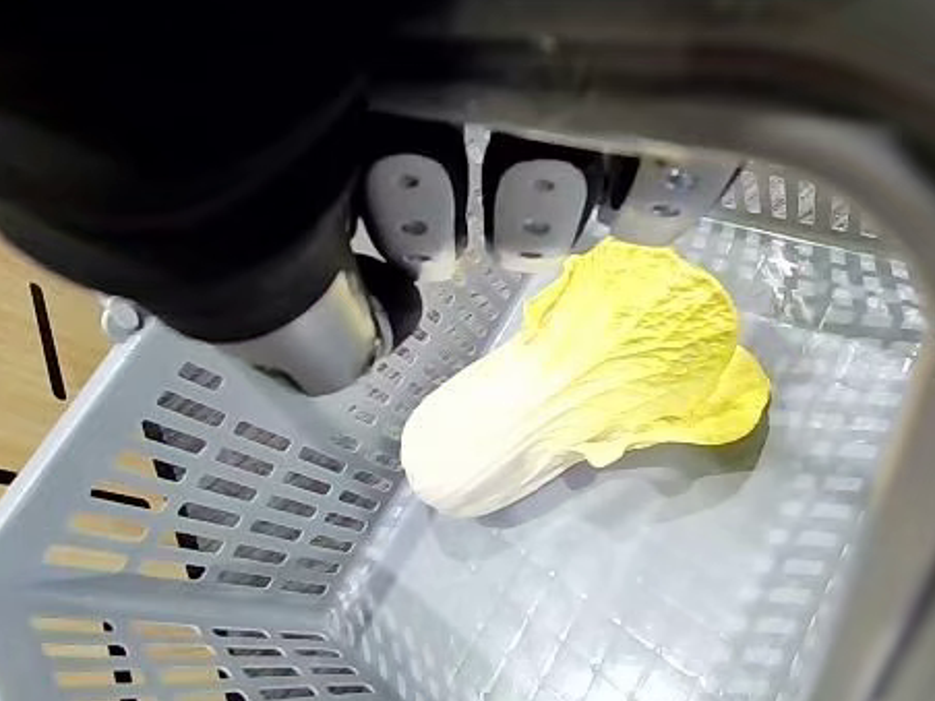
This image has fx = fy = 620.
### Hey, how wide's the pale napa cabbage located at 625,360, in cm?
Approximately 9 centimetres

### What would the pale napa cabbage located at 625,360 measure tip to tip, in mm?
Approximately 158 millimetres

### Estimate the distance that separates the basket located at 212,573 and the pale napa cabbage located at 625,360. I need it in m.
Approximately 0.22 metres

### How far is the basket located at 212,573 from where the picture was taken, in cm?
Approximately 29 centimetres

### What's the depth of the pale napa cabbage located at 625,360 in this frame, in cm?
Approximately 28 centimetres

